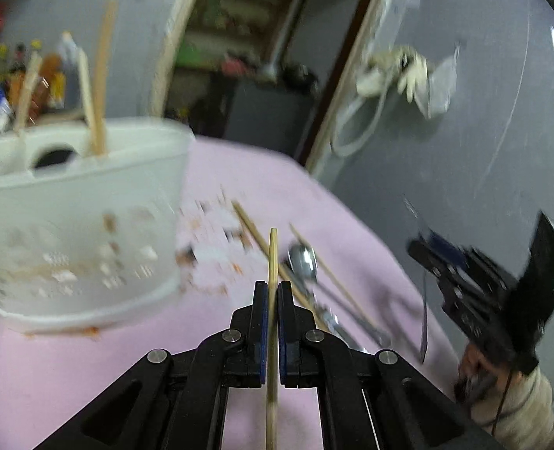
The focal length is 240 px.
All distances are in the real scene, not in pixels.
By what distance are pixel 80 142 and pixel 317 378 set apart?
0.634 ft

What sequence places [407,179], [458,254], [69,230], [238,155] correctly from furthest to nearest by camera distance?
[407,179] → [238,155] → [458,254] → [69,230]

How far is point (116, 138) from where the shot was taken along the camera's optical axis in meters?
0.130

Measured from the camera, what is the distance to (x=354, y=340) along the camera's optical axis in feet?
0.656

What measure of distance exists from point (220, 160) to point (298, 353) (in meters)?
0.393

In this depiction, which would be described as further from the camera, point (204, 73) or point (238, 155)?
point (204, 73)

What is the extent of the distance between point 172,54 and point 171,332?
0.782 metres

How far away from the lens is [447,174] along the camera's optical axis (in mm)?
640

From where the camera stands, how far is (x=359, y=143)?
93.2 cm

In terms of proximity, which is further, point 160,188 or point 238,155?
point 238,155

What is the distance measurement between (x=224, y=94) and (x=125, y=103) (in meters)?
0.691

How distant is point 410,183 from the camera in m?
0.776

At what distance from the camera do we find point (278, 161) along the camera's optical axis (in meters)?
0.523

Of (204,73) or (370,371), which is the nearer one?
(370,371)

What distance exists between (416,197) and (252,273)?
2.485 feet

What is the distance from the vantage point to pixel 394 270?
1.016ft

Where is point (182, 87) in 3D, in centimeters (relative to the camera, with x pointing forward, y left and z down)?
(163.5, 77.1, -114.2)

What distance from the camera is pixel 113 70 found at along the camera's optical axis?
0.485 meters

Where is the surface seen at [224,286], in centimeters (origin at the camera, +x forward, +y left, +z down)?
(20.3, 4.6, 5.5)

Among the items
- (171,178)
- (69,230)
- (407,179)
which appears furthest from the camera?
(407,179)

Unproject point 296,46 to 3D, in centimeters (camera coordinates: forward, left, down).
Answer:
(143.7, -16.1, -134.6)

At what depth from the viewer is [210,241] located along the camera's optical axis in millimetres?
245
